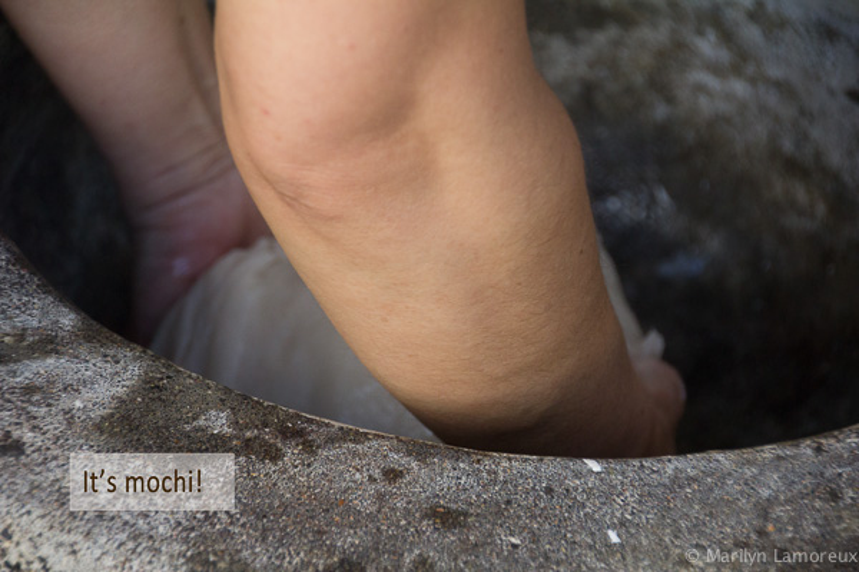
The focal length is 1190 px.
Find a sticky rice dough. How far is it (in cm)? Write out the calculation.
Pixel: (298, 342)
Opposite edges: (161, 329), (659, 351)
Size in the image = sqrt((659 - 161)^2 + (351 - 329)^2) = 498 px
Real size ≈ 25.0 cm
Depth = focal length * real size / size in the image = 1190 * 25.0 / 498 = 59.7 cm
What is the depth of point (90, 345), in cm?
45.7
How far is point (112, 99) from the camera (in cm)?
60.7
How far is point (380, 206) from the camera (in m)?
0.435
